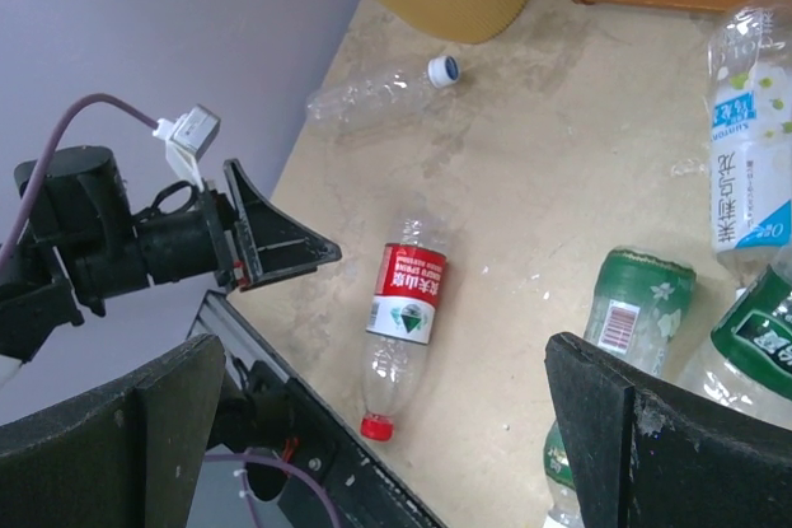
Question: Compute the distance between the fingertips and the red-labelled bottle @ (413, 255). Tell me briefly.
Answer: The fingertips are 38.4 centimeters from the red-labelled bottle.

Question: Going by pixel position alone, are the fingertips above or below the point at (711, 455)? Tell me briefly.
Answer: The fingertips appear above the point at (711, 455) in the image.

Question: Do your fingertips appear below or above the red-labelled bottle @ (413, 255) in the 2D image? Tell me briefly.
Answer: In the 2D image, the fingertips are below the red-labelled bottle @ (413, 255).

